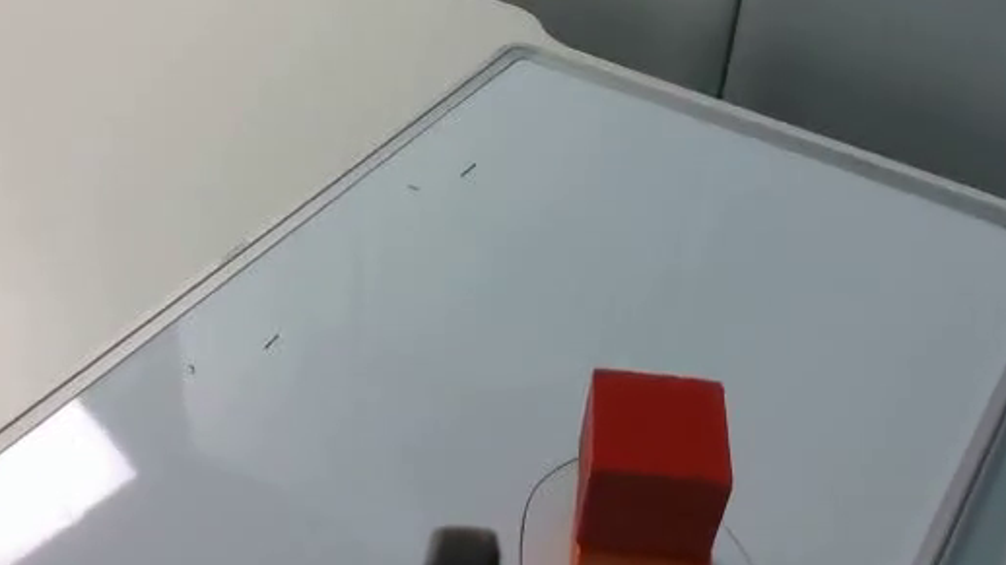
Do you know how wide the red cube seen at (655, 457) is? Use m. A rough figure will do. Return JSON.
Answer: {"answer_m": 0.05}
